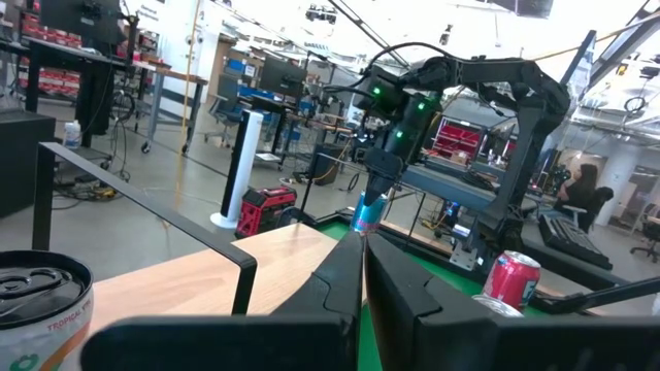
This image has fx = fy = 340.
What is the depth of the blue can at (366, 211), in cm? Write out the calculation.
Physical size ≈ 4.9 cm
Opposite edges: (356, 208), (382, 217)
Size in the image = √((382 - 356)² + (217 - 208)²) = 28 px
Distance from the camera = focal length × physical size / size in the image = 340 × 4.9 / 28 = 59.5 cm
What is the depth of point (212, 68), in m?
4.644
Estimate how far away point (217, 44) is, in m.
4.609
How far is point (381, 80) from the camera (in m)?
0.550
